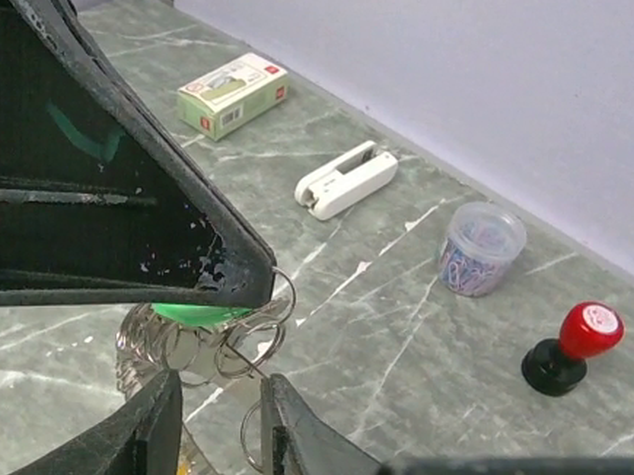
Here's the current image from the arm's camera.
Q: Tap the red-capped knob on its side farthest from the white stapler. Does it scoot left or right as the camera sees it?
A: Left
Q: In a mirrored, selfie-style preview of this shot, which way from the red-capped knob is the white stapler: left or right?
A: Right
